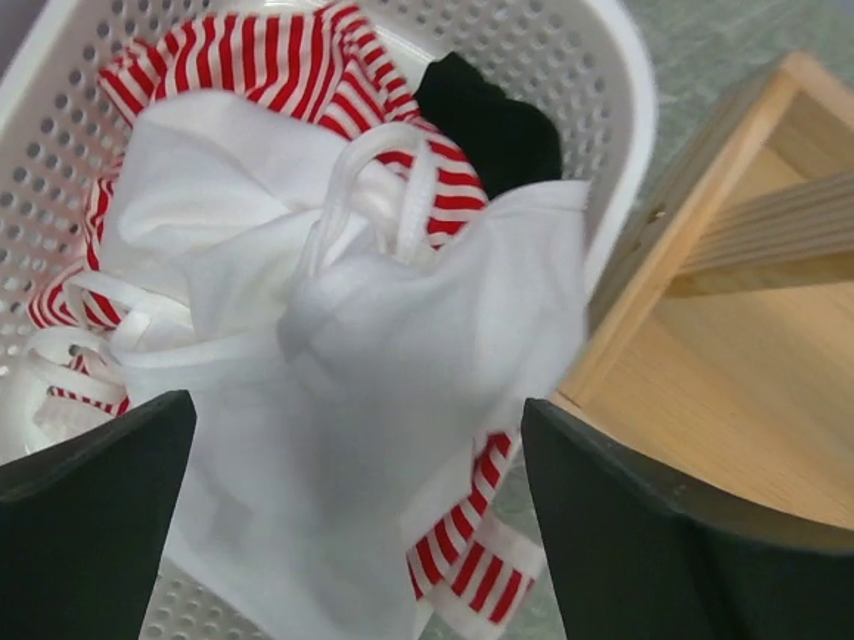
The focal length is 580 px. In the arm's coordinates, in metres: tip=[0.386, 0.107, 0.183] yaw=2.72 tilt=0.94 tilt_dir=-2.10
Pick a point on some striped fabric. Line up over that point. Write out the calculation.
Striped fabric: pixel (320, 70)
Spot straight below the gripper: (355, 407)
Offset right in the image: about -0.009 m
Offset up in the image: about 0.126 m
Image right, in the arm's axes = (cos(yaw), sin(yaw)) = (cos(2.72), sin(2.72)) = (-0.912, 0.409)
Image up, in the arm's axes = (-sin(yaw), cos(yaw)) = (-0.409, -0.912)
Move = offset right * image right + offset up * image up = -0.009 * (-0.912, 0.409) + 0.126 * (-0.409, -0.912) = (-0.043, -0.119) m
New position = tip + move = (0.386, 0.107) + (-0.043, -0.119) = (0.343, -0.012) m
Length of the move = sqrt((-0.043)^2 + (-0.119)^2) = 0.127 m
Lined up before moving (within 0.02 m)? 0.127 >= 0.02, so no
